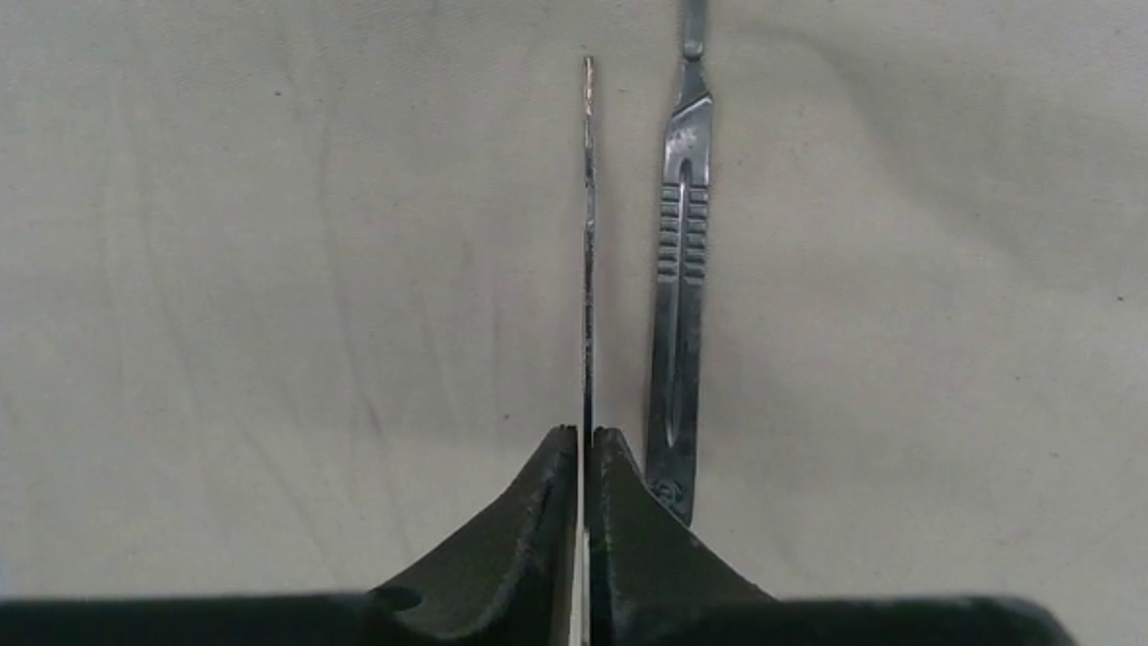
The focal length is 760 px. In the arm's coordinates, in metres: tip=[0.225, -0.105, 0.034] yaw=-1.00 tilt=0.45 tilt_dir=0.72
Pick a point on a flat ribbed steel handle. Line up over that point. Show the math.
Flat ribbed steel handle: at (674, 288)
Going straight down, the gripper lands at: (596, 392)
Gap right in the image ≈ 0.016 m
Gap up in the image ≈ 0.024 m
Image right, in the arm's axes = (cos(yaw), sin(yaw)) = (cos(-1.00), sin(-1.00)) = (0.540, -0.841)
Image up, in the arm's axes = (-sin(yaw), cos(yaw)) = (0.841, 0.540)
Move = gap right × image right + gap up × image up = 0.016 × (0.540, -0.841) + 0.024 × (0.841, 0.540) = (0.029, 0.000) m
New position = tip + move = (0.225, -0.105) + (0.029, 0.000) = (0.254, -0.105) m
Distance to move = √(0.029² + 0.000²) = 0.029 m
Lined up before moving (within 0.02 m)? 0.029 ≥ 0.02, so no
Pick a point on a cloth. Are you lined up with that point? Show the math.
Cloth: at (288, 230)
Going straight down, the gripper lands at: (596, 392)
Gap right in the image ≈ -0.063 m
Gap up in the image ≈ 0.035 m
Image right, in the arm's axes = (cos(yaw), sin(yaw)) = (cos(-1.00), sin(-1.00)) = (0.540, -0.841)
Image up, in the arm's axes = (-sin(yaw), cos(yaw)) = (0.841, 0.540)
Move = gap right × image right + gap up × image up = -0.063 × (0.540, -0.841) + 0.035 × (0.841, 0.540) = (-0.005, 0.072) m
New position = tip + move = (0.225, -0.105) + (-0.005, 0.072) = (0.220, -0.033) m
Distance to move = √((-0.005)² + 0.072²) = 0.072 m
Lined up (within 0.02 m)? 0.072 ≥ 0.02, so no
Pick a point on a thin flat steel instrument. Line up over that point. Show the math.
Thin flat steel instrument: at (588, 230)
Going straight down, the gripper lands at: (596, 392)
Gap right in the image ≈ -0.001 m
Gap up in the image ≈ 0.037 m
Image right, in the arm's axes = (cos(yaw), sin(yaw)) = (cos(-1.00), sin(-1.00)) = (0.540, -0.841)
Image up, in the arm's axes = (-sin(yaw), cos(yaw)) = (0.841, 0.540)
Move = gap right × image right + gap up × image up = -0.001 × (0.540, -0.841) + 0.037 × (0.841, 0.540) = (0.031, 0.021) m
New position = tip + move = (0.225, -0.105) + (0.031, 0.021) = (0.256, -0.084) m
Distance to move = √(0.031² + 0.021²) = 0.037 m
Lined up before moving (within 0.02 m)? 0.037 ≥ 0.02, so no
